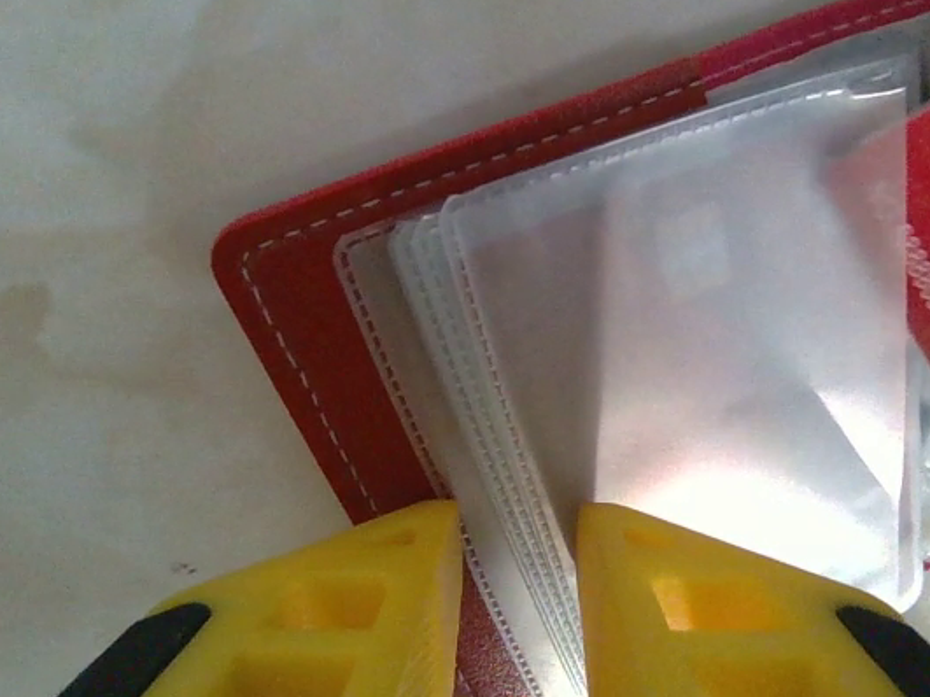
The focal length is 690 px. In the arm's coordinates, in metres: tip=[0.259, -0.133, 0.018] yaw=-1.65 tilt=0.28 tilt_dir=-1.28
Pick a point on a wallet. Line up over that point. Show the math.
Wallet: at (310, 321)
Where the gripper would land: (521, 535)
Gap right in the picture: about -0.024 m
Gap up in the picture: about 0.033 m
Picture right, in the arm's axes = (cos(yaw), sin(yaw)) = (cos(-1.65), sin(-1.65)) = (-0.079, -0.997)
Picture up, in the arm's axes = (-sin(yaw), cos(yaw)) = (0.997, -0.079)
Move = gap right * picture right + gap up * picture up = -0.024 * (-0.079, -0.997) + 0.033 * (0.997, -0.079) = (0.035, 0.021) m
Target = tip + move = (0.259, -0.133) + (0.035, 0.021) = (0.294, -0.112) m
Distance to move = sqrt(0.035^2 + 0.021^2) = 0.041 m
Already lined up (within 0.02 m)? 0.041 >= 0.02, so no
